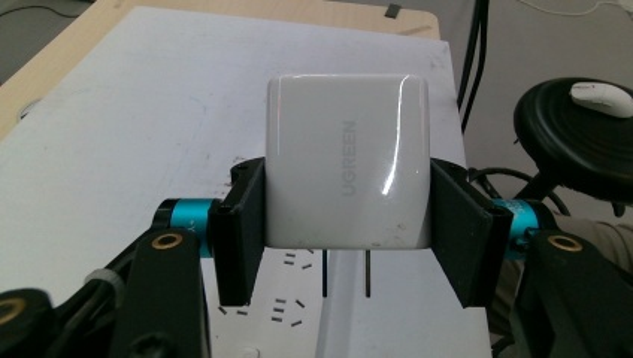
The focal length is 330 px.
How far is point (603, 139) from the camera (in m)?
0.606
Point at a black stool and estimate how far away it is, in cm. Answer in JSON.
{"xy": [577, 140], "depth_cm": 60.1}
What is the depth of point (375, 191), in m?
0.090
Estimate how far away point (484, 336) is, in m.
0.250
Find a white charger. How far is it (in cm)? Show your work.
Pixel: (348, 161)
Edges: (347, 75), (347, 248)
Size in the image = 248 − 75 = 173 px
True size ≈ 4.8 cm
Distance from the camera = focal length × true size / size in the image = 330 × 4.8 / 173 = 9.2 cm
